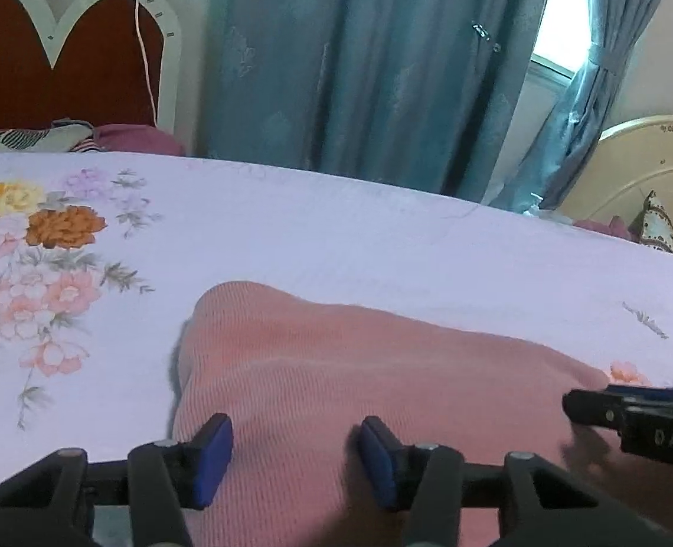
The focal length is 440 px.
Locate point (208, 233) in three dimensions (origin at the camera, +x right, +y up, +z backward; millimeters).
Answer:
(-92, 30, -307)

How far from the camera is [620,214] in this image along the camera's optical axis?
1499 mm

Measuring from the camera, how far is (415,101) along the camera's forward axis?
1.209 metres

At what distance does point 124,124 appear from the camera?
113.8cm

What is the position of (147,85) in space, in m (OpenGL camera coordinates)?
(-0.526, 0.560, -1.106)

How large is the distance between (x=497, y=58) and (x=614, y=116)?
64.3 cm

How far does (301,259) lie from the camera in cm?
30.5

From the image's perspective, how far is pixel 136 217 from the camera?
11.94 inches

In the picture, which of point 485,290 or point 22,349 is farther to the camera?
point 485,290

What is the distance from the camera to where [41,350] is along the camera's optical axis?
18.0 cm

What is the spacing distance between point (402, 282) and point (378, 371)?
0.422 ft

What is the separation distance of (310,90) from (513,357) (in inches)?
42.61

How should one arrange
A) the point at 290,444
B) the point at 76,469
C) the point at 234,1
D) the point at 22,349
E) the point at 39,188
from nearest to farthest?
1. the point at 76,469
2. the point at 290,444
3. the point at 22,349
4. the point at 39,188
5. the point at 234,1

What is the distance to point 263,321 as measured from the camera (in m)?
0.203

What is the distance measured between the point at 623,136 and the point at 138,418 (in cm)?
173.8

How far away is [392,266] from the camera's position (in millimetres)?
328

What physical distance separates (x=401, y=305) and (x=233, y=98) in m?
1.052

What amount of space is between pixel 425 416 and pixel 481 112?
1.247 metres

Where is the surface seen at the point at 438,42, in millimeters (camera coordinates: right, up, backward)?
(302, 668, -1120)

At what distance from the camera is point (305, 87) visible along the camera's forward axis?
1140 millimetres

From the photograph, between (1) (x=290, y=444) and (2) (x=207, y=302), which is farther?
(2) (x=207, y=302)

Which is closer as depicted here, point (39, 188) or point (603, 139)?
point (39, 188)

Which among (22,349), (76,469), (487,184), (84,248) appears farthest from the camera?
(487,184)
